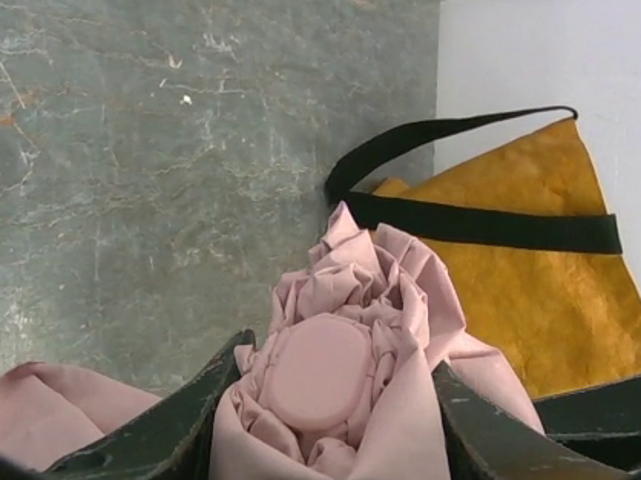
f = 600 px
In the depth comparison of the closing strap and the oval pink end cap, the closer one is the oval pink end cap.
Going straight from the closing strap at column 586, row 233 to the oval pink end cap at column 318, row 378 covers forty-one centimetres.
